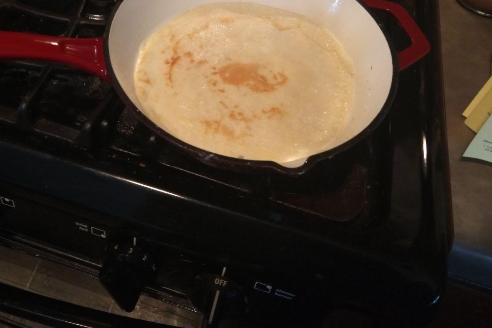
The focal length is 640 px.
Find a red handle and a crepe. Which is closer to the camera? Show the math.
Red handle: pixel (12, 47), depth ≈ 54.2 cm
Crepe: pixel (246, 81), depth ≈ 62.3 cm
Compare the depths: 54.2 < 62.3
Answer: red handle
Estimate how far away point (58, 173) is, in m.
0.533
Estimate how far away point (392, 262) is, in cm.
49.6
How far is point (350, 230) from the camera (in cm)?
51.2
